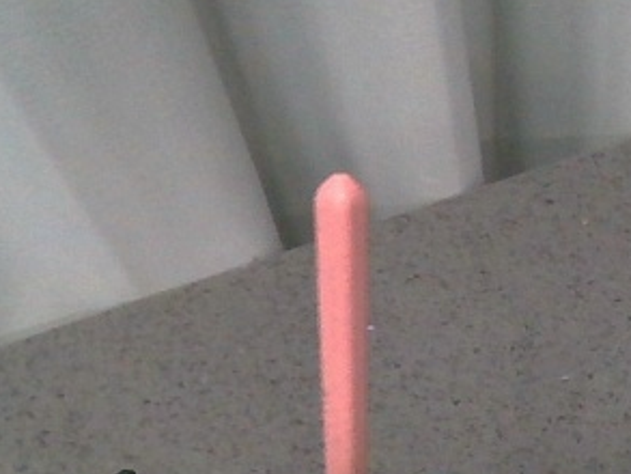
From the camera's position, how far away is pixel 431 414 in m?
0.349

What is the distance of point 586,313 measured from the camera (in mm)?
366

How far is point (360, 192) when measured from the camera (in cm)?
13.6

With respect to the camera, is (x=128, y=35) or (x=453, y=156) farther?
(x=453, y=156)

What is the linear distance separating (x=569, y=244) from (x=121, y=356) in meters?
0.215

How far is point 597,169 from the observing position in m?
0.421

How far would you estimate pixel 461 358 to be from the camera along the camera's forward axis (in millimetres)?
364

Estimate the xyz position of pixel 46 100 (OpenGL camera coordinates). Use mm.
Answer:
(-99, 50, -335)

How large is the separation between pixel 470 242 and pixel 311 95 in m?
0.102

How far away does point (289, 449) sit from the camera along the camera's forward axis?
13.90 inches

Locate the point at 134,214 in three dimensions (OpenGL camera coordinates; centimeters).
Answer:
(-7.8, 0.9, -38.9)

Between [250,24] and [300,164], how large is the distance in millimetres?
81

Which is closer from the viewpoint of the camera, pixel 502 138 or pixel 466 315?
pixel 466 315

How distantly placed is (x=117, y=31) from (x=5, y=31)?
0.039 metres

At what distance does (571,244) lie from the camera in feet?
1.287

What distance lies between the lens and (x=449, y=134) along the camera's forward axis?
40.8 centimetres

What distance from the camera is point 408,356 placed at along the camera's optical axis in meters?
0.371

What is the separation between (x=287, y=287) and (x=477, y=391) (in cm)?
10.8

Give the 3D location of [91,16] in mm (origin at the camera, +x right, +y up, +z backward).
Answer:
(-80, 79, -324)

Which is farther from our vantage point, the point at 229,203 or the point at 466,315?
the point at 229,203

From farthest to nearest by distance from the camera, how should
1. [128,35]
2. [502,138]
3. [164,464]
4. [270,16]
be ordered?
[502,138]
[270,16]
[164,464]
[128,35]

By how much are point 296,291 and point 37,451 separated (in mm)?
134

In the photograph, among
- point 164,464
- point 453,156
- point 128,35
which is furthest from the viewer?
point 453,156
